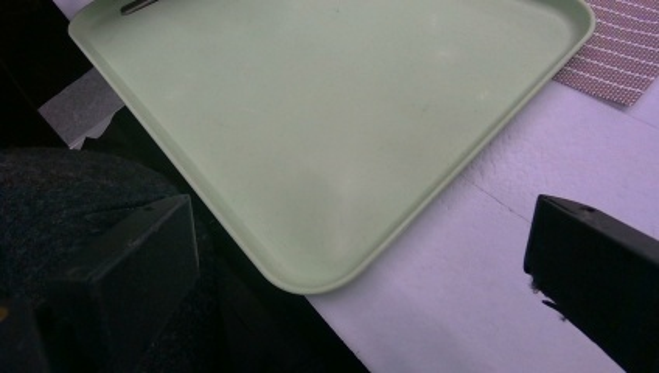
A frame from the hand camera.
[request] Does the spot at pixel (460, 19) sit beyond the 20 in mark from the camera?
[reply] No
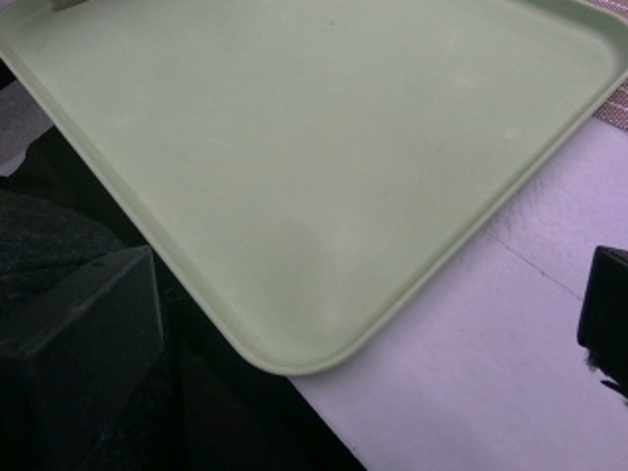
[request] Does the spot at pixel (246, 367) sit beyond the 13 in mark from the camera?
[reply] No
